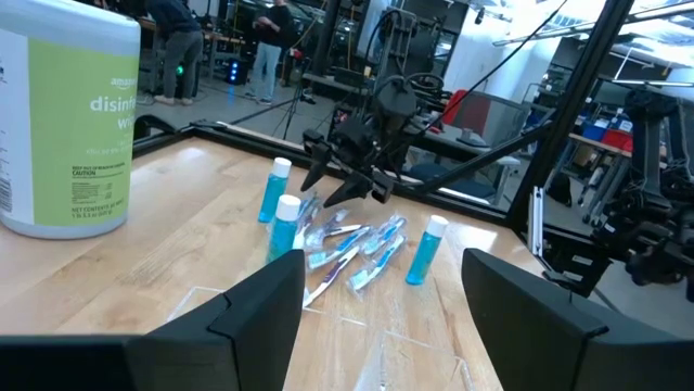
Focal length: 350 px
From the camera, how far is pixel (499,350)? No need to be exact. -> The camera's distance to pixel (499,350) comes out to 9cm.
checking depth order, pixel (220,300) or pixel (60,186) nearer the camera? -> Looking at pixel (220,300) and pixel (60,186), what sits nearer the lens is pixel (220,300).
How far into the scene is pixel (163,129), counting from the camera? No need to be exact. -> The scene depth at pixel (163,129) is 67cm.
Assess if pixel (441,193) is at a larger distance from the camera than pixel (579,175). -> No.
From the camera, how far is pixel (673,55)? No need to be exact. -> The camera sees pixel (673,55) at a depth of 431cm.
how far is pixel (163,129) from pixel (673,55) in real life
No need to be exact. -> The distance of pixel (673,55) from pixel (163,129) is about 592cm.
